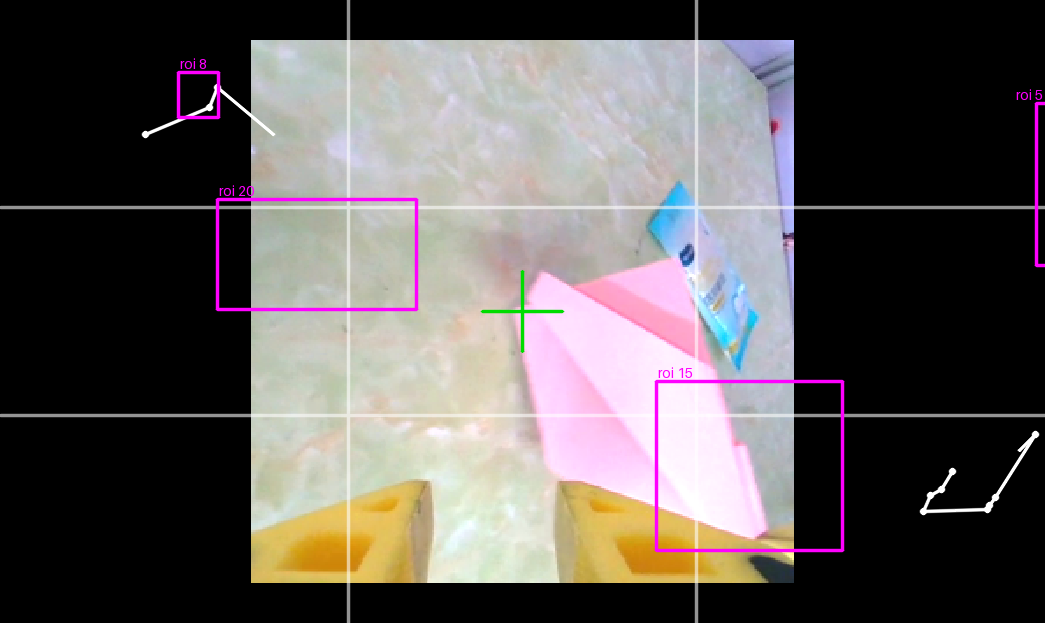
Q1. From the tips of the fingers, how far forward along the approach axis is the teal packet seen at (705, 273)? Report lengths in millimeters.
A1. About 348 millimetres.

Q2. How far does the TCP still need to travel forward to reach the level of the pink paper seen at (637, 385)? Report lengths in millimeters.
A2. About 130 millimetres.

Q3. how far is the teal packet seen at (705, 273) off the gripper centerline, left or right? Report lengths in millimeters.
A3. 193 millimetres right.

